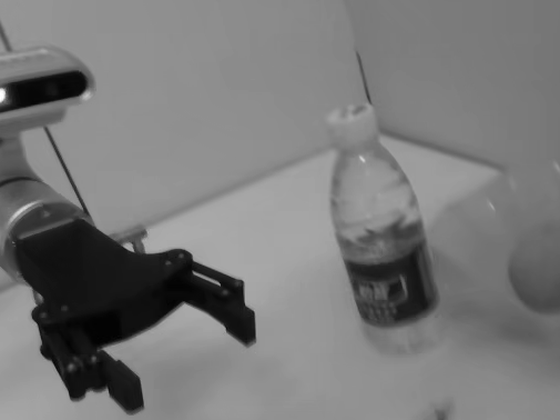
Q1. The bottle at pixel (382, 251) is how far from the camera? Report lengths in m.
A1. 0.431 m

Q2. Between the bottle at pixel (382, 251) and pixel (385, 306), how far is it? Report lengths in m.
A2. 0.042 m

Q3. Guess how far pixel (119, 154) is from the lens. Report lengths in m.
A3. 0.816 m

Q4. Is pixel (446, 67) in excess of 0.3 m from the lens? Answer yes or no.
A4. Yes

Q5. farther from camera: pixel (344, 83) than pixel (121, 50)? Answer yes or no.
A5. Yes

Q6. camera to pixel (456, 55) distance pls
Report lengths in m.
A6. 0.697 m

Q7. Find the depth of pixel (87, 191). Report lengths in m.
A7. 0.814 m

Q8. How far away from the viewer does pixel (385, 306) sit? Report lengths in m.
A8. 0.448 m

